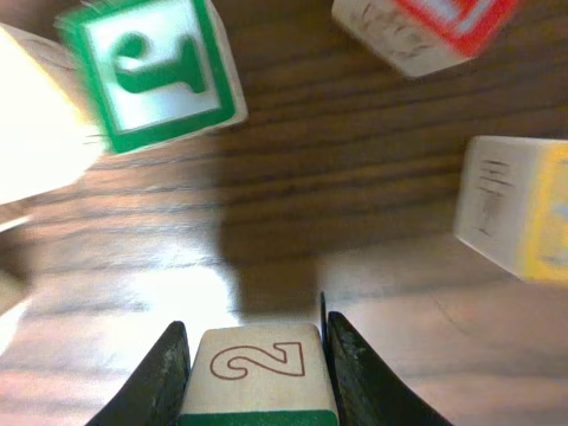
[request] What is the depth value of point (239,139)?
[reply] around 0.111 m
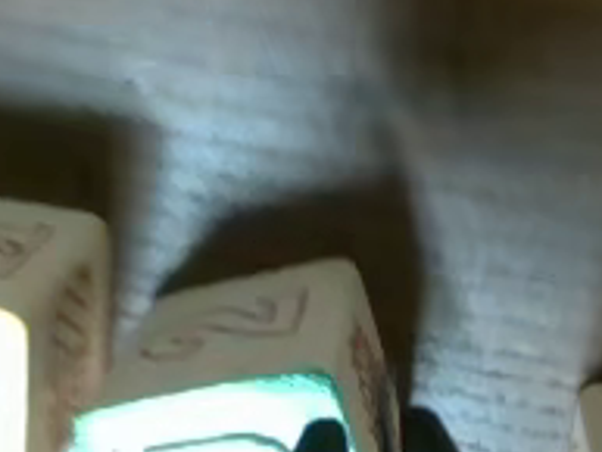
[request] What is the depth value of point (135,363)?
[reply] around 0.121 m
